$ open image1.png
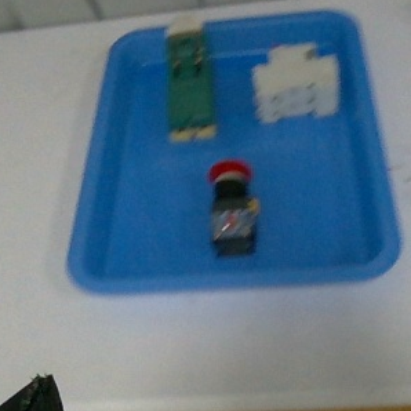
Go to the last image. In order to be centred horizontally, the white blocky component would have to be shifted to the left.
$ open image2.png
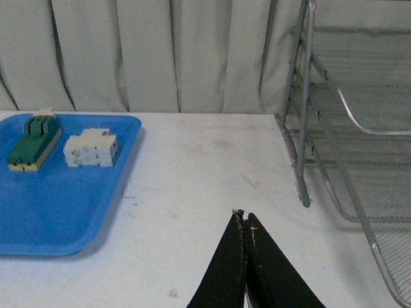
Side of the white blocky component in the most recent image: left.
